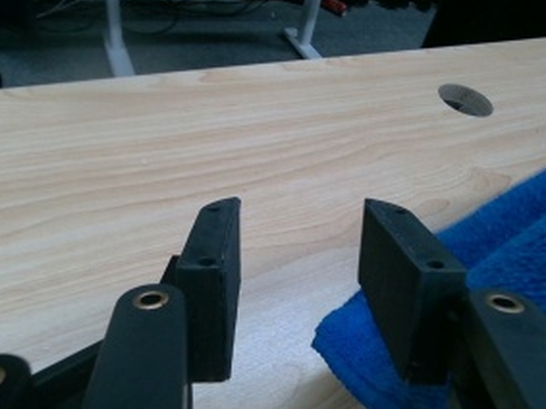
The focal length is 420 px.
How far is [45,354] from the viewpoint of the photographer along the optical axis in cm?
16.7

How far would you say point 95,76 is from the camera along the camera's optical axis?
1354 millimetres

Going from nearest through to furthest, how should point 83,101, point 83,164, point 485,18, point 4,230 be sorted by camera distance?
point 4,230, point 83,164, point 83,101, point 485,18

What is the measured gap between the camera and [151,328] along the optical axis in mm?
61

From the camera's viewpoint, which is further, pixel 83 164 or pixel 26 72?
pixel 26 72

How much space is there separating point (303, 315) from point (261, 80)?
205 mm

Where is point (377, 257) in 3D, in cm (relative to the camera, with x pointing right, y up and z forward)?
(2.3, -1.2, 9.4)

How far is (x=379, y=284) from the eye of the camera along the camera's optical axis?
0.304 ft

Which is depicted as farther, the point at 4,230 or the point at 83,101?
the point at 83,101

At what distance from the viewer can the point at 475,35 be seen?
1.329 m

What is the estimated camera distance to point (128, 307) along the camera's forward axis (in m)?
0.065

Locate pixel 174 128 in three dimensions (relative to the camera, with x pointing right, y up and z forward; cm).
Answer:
(-6.6, 5.1, 27.7)

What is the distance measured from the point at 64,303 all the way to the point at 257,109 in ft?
0.619

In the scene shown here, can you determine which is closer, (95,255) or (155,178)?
(95,255)

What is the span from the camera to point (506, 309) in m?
0.067

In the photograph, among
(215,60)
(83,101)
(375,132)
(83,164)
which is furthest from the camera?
(215,60)

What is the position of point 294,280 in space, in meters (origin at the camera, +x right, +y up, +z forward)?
(0.011, -0.039, 0.214)

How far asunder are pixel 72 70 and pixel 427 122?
133.2 centimetres

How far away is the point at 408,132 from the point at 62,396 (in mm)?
307

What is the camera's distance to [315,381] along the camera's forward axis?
18.1cm

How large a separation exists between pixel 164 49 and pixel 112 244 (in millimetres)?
1505

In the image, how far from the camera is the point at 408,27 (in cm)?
217.9

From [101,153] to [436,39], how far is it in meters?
1.474
